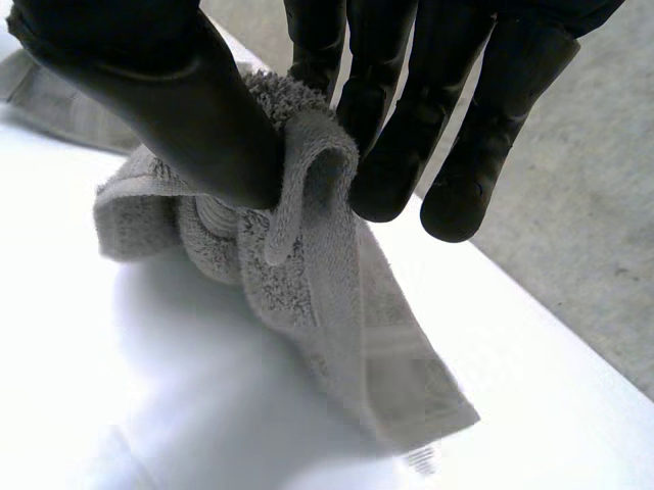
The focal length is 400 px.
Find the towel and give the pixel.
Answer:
(306,266)

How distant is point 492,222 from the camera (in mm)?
608

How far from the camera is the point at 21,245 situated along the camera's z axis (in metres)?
0.251

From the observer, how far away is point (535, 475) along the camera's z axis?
331 mm

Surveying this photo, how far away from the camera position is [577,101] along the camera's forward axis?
0.508 meters

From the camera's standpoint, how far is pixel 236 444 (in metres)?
0.232

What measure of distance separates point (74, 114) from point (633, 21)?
600 millimetres

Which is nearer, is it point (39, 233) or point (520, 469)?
point (39, 233)

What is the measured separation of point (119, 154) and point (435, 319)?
348 mm

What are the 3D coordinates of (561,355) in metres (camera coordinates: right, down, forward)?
(0.303, 0.146, 0.508)

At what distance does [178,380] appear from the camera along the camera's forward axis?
0.792 ft

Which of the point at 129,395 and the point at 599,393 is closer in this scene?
the point at 129,395

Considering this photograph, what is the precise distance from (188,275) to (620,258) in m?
0.541

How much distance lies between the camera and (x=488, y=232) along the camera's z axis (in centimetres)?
61.4

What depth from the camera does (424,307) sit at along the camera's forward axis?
0.434 metres

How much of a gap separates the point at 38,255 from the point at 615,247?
0.628 meters

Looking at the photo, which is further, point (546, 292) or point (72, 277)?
point (546, 292)

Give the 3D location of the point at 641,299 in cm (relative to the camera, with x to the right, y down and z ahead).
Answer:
(41.8, 7.6, 52.4)
